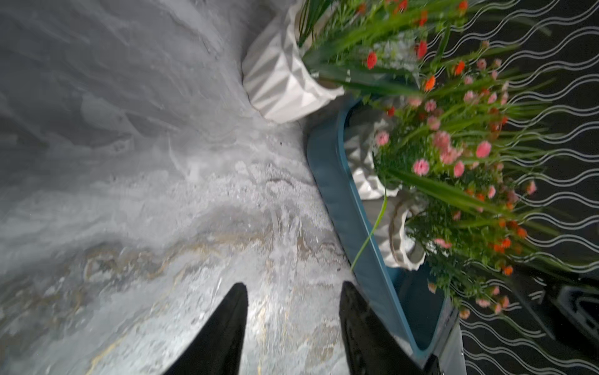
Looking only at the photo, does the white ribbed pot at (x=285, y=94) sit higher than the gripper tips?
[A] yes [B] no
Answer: [A]
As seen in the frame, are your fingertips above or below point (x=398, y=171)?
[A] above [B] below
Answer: [B]
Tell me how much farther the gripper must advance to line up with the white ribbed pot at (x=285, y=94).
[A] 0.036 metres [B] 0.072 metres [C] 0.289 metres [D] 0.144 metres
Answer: [D]
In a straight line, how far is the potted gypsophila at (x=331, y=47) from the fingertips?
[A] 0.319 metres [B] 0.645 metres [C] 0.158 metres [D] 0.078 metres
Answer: [C]
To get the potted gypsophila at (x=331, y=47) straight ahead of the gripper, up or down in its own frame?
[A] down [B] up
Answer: [B]
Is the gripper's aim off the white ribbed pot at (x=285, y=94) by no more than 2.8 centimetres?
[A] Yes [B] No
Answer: [B]
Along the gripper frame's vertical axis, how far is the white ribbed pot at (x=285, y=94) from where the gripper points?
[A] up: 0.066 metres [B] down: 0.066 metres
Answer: [A]
